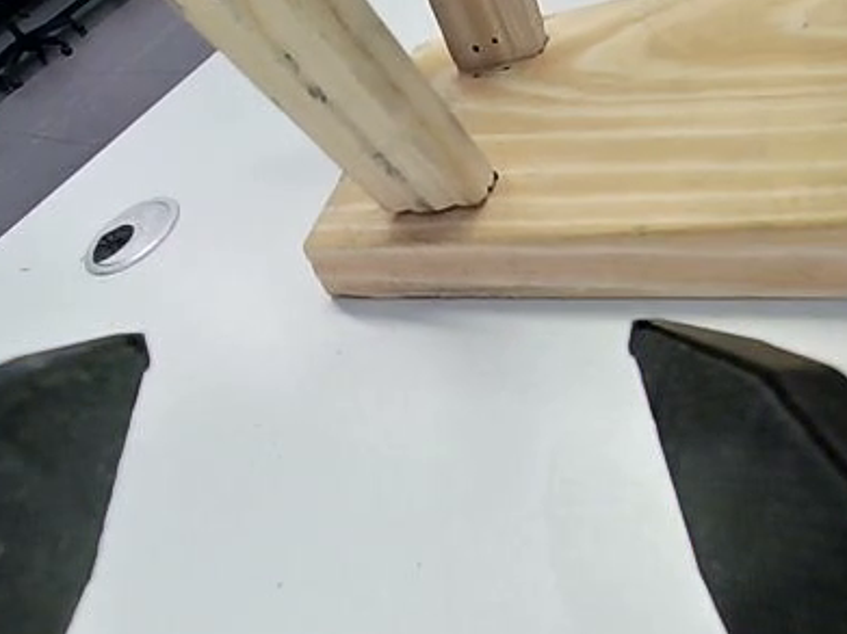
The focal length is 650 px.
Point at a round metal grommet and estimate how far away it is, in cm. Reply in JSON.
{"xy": [133, 236], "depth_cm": 37.2}
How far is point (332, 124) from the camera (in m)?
0.192
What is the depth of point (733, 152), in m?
0.192
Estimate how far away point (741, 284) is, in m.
0.187
